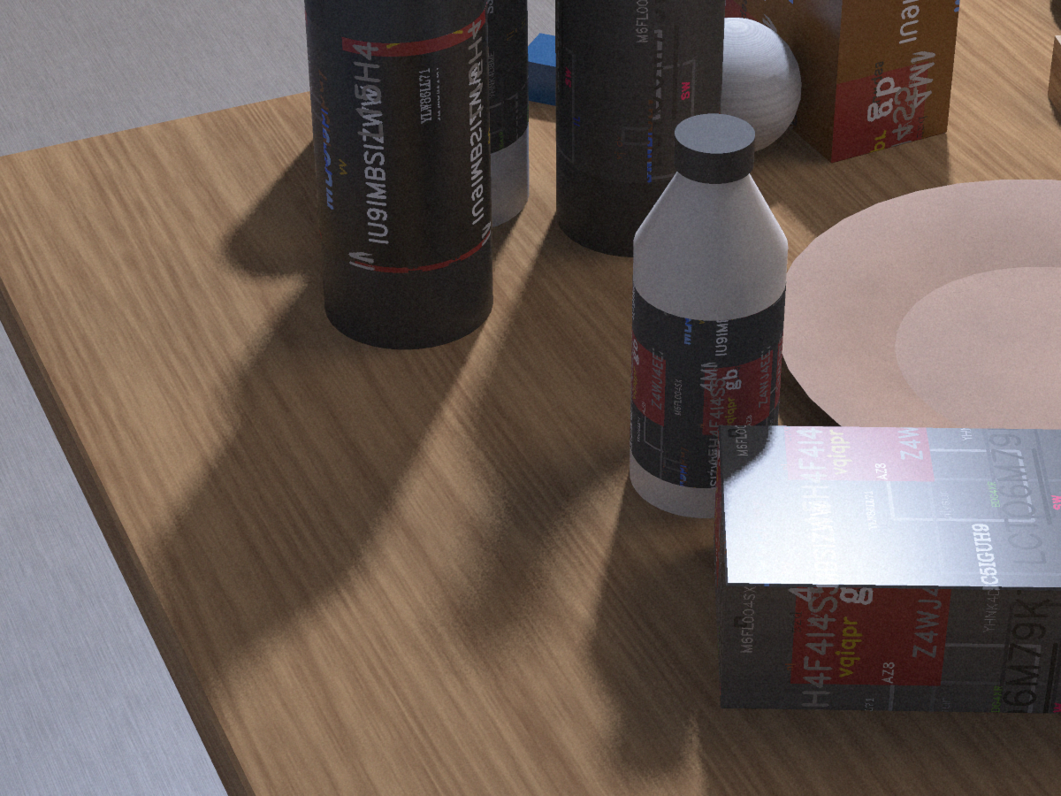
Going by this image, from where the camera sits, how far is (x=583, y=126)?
45.10 inches

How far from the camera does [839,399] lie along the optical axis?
1053mm

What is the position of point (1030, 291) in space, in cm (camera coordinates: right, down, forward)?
(22.4, -4.8, 114.1)

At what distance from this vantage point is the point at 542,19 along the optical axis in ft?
10.283

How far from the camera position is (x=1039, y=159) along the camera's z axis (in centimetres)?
124.4

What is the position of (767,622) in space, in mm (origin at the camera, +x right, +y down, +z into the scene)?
(84, 79, 899)

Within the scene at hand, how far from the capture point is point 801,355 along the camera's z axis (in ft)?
3.534

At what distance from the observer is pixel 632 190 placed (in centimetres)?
115.4

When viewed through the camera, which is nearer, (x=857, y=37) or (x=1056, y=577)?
(x=1056, y=577)

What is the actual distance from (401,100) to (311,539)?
0.607 ft

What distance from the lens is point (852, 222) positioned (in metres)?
1.162

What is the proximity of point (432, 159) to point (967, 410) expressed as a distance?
248mm

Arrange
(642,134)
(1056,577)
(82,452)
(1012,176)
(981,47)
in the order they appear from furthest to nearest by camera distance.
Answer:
(981,47) → (1012,176) → (642,134) → (82,452) → (1056,577)

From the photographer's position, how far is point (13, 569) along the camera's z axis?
89.49 inches

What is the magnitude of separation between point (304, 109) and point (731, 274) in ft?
1.320

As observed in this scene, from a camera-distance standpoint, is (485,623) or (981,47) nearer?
(485,623)

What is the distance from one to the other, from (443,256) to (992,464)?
0.883 feet

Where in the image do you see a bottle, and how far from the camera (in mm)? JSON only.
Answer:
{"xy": [704, 316], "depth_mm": 960}
